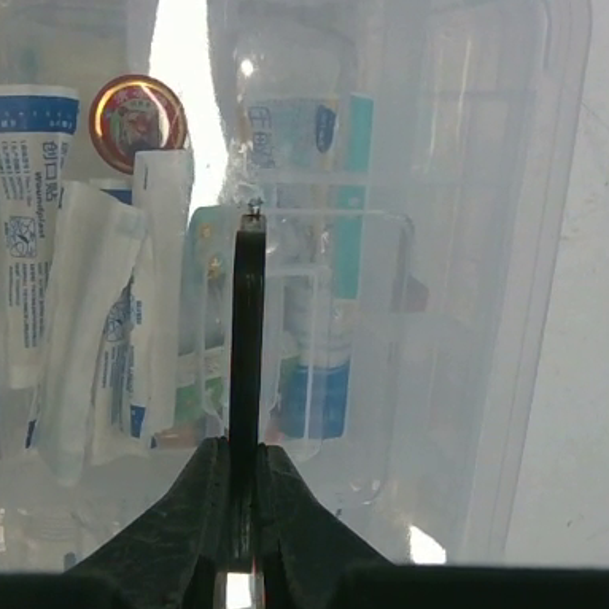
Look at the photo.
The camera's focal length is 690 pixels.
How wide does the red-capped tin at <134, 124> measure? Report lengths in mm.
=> 25 millimeters.
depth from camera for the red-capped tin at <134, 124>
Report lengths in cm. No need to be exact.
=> 18 centimeters.
